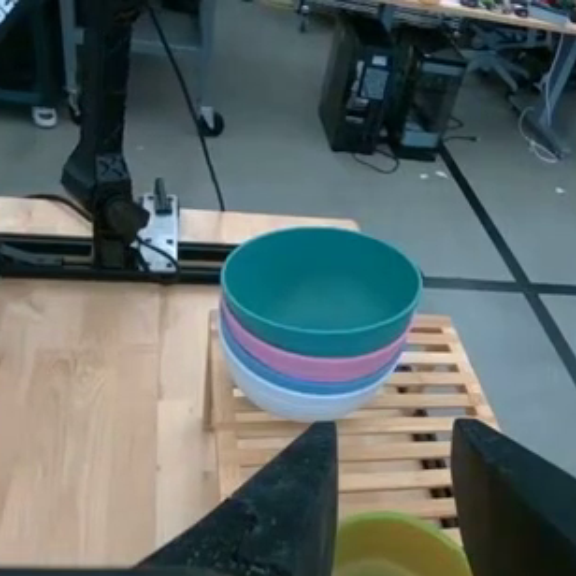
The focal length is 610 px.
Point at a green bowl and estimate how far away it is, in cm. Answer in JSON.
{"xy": [320, 283], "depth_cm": 51.6}
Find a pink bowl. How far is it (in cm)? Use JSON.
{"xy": [328, 371], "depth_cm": 42.0}
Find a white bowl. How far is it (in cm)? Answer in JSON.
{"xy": [290, 404], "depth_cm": 44.7}
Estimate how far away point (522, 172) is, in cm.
326.2
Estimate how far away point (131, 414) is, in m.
0.682
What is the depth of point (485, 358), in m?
2.146
